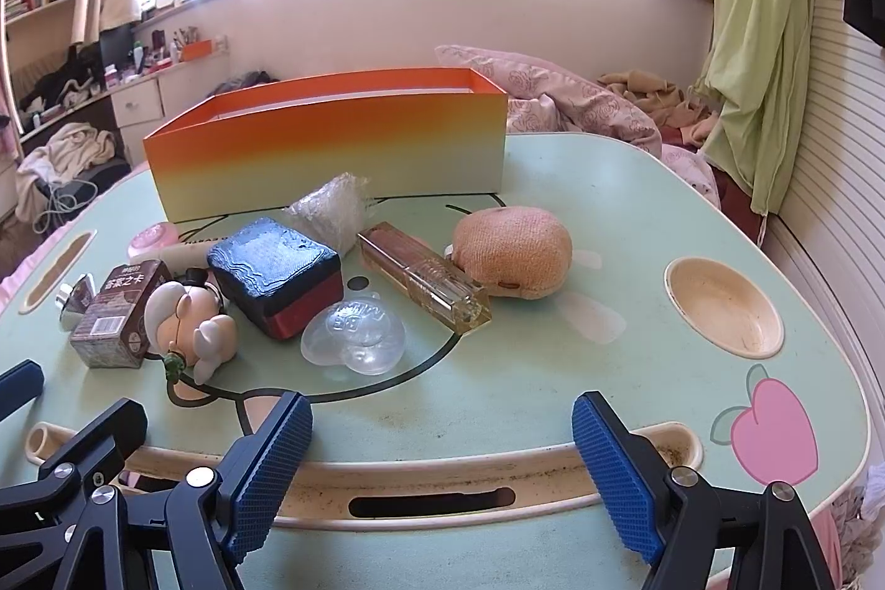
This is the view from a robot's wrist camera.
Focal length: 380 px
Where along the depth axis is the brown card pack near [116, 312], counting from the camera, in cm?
12.6 centimetres
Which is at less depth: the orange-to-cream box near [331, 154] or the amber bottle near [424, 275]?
the amber bottle
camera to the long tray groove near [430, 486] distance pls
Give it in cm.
11.0 centimetres
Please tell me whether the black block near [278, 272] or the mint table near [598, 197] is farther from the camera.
the mint table
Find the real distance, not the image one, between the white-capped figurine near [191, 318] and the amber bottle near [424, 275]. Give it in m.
0.094 metres
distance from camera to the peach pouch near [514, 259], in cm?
14.5 centimetres
